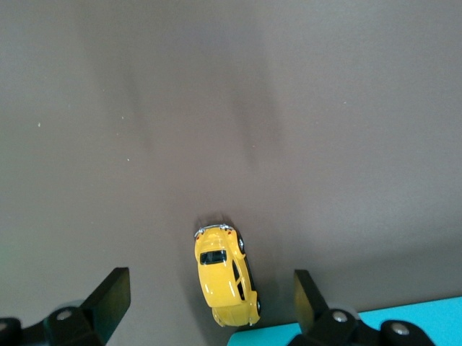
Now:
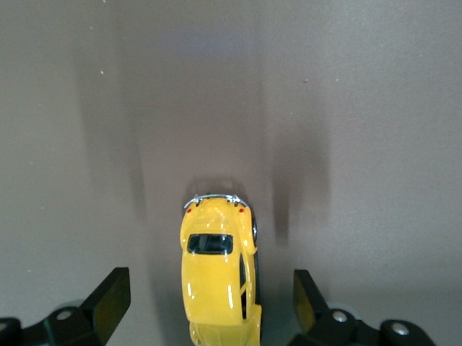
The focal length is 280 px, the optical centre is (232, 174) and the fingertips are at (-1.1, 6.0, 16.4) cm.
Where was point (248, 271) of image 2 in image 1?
[240, 270]
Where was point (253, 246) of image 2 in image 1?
[241, 253]
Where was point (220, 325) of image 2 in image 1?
[228, 305]
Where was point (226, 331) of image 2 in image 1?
[234, 310]
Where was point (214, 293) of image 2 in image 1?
[221, 288]
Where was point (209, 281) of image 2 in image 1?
[217, 280]
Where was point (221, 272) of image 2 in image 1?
[223, 273]
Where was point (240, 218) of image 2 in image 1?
[229, 238]
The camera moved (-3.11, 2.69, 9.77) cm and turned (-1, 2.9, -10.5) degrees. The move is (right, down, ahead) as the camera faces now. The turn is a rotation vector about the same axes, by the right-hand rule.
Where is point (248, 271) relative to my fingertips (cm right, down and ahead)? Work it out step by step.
Same point in image 1: (240, 270)
Lens distortion: small
With the camera's turn undone = (240, 270) rotated by (1, -2.9, 10.5) degrees = (209, 263)
Disparity in x = 209 − 248 = -39 px
Pixels from centre = 209 − 232 = -23 px
Depth = (focal length × move right − pixels from centre × move ahead) ÷ disparity = (280 × (-3.11) − (-23) × 9.77) ÷ (-39) = (-870.8 − (-224.71)) ÷ (-39) = -646.09 ÷ (-39) = 16.6 cm
Right of the camera = (x − centre x) × depth ÷ focal length = (248 − 232) × 16.6 ÷ 280 = 0.9 cm
Down from the camera = (y − centre y) × depth ÷ focal length = (271 − 174) × 16.6 ÷ 280 = 5.8 cm
Offset = (right, down, depth) − fingertips = (0.9, 5.8, 16.6) − (-1.1, 6.0, 16.4) = (2.0, -0.2, 0.2) cm
If I closed now, would that point be between the fingertips? maybe
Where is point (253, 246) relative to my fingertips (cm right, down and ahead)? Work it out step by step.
Same point in image 1: (241, 253)
Lens distortion: small
With the camera's turn undone = (241, 253) rotated by (1, -2.9, 10.5) degrees = (213, 247)
Disparity in x = 213 − 253 = -40 px
Pixels from centre = 213 − 232 = -19 px
Depth = (focal length × move right − pixels from centre × move ahead) ÷ disparity = (280 × (-3.11) − (-19) × 9.77) ÷ (-40) = (-870.8 − (-185.63)) ÷ (-40) = -685.17 ÷ (-40) = 17.1 cm
Right of the camera = (x − centre x) × depth ÷ focal length = (253 − 232) × 17.1 ÷ 280 = 1.3 cm
Down from the camera = (y − centre y) × depth ÷ focal length = (246 − 174) × 17.1 ÷ 280 = 4.4 cm
Offset = (right, down, depth) − fingertips = (1.3, 4.4, 17.1) − (-1.1, 6.0, 16.4) = (2.4, -1.6, 0.7) cm
If I closed now, would that point be between the fingertips? maybe
